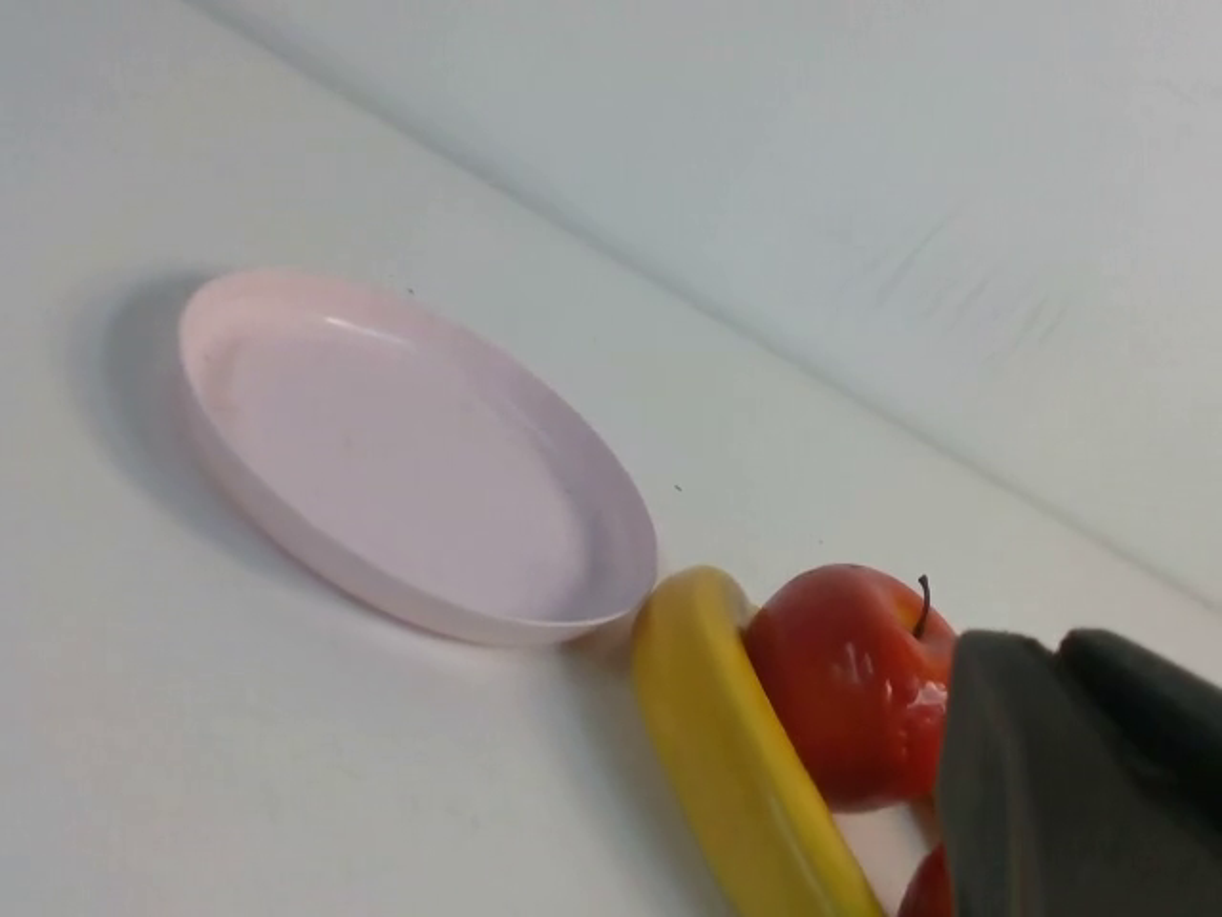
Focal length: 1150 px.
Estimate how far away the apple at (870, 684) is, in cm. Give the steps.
Physical size ≈ 7.8 cm
Edges: (813, 570), (926, 796)
Size in pixels = √((926 - 813)² + (796 - 570)²) = 253 px
Distance from the camera = focal length × physical size / size in pixels = 1150 × 7.8 / 253 = 35.5 cm
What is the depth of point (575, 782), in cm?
33.4
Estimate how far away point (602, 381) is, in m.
0.580
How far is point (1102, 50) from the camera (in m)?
0.681
